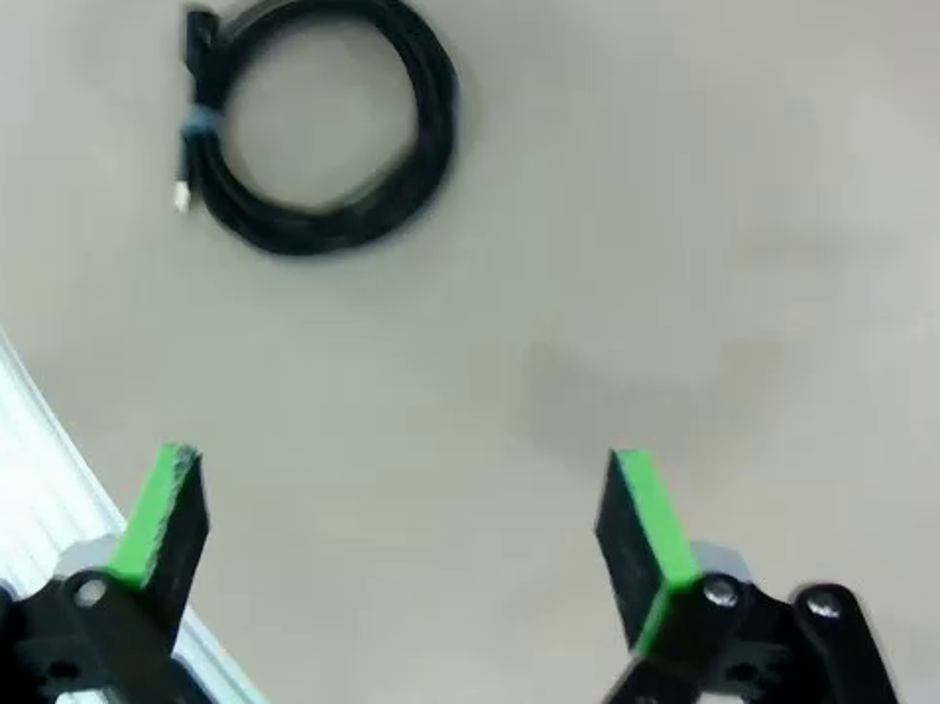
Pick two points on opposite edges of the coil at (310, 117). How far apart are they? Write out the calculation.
True span: about 12.6 cm
Opposite edges: (189, 112), (452, 124)
Span in pixels = sqrt((452 - 189)^2 + (124 - 112)^2) = 263 px
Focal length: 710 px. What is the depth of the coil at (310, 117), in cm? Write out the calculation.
Depth = focal length * true span / span in pixels = 710 * 12.6 / 263 = 34.0 cm
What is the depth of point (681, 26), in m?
0.320
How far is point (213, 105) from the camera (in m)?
0.334
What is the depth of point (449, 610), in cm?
31.6
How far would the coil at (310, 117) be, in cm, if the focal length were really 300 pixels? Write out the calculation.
Depth = focal length * true span / span in pixels = 300 * 12.6 / 263 = 14.4 cm
